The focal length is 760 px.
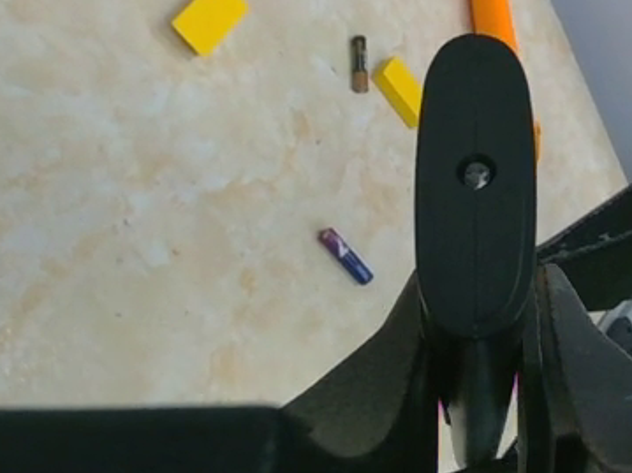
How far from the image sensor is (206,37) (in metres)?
0.445

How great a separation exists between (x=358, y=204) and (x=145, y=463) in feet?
1.572

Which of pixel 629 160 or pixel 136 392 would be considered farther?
pixel 629 160

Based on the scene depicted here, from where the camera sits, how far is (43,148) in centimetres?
38.6

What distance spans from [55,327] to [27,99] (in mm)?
107

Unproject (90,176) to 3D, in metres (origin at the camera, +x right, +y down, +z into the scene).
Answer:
(-0.105, -0.030, 0.398)

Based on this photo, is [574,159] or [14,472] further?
[574,159]

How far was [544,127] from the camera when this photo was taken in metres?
0.705

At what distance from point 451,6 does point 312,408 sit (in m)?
0.608

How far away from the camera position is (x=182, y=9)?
0.454m

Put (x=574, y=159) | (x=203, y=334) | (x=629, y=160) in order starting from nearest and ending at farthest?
(x=203, y=334), (x=574, y=159), (x=629, y=160)

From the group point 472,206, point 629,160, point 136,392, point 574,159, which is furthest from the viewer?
point 629,160

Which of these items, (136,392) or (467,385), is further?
(136,392)

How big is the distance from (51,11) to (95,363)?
17.2cm

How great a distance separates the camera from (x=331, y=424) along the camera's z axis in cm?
8.3

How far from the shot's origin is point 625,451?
71mm

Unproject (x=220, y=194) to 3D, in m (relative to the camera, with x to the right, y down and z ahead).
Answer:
(-0.050, -0.024, 0.444)

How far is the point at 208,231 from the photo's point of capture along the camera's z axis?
43.3 cm

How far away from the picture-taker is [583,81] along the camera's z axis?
2.576 ft

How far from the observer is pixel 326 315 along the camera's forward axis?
474 millimetres

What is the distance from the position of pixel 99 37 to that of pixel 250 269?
0.145 meters

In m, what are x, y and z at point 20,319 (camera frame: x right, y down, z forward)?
(-0.122, 0.034, 0.363)

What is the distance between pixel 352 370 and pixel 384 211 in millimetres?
432
